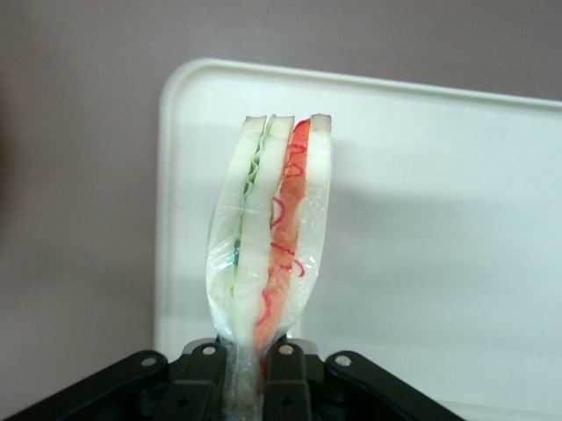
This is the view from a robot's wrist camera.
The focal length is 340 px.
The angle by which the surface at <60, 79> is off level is 0 degrees.
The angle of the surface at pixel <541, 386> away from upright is 89 degrees.
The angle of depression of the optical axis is 76 degrees.
